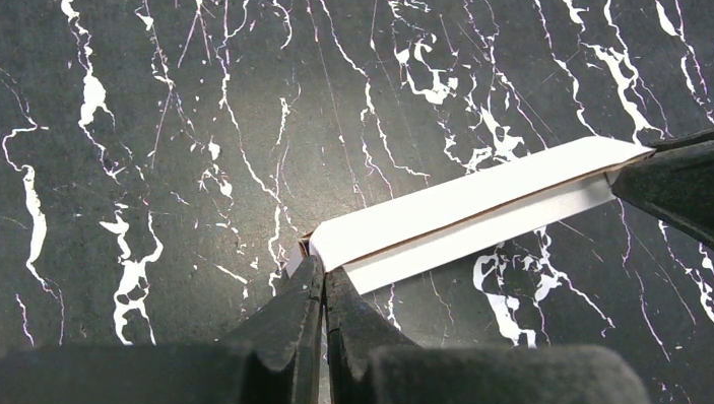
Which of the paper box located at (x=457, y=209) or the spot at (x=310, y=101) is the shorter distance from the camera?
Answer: The paper box located at (x=457, y=209).
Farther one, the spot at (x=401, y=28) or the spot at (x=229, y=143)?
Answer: The spot at (x=401, y=28).
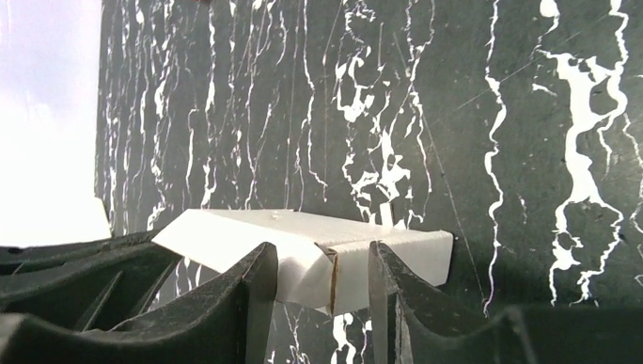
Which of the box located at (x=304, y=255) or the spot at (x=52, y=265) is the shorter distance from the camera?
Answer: The box located at (x=304, y=255).
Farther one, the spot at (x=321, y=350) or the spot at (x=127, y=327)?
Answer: The spot at (x=321, y=350).
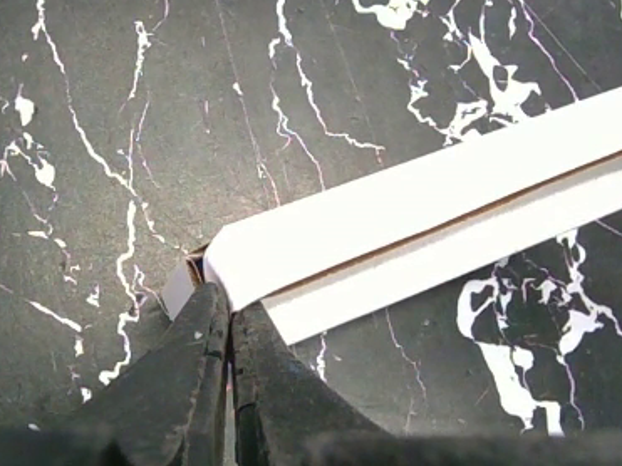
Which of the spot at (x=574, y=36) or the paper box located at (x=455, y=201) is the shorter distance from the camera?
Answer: The paper box located at (x=455, y=201).
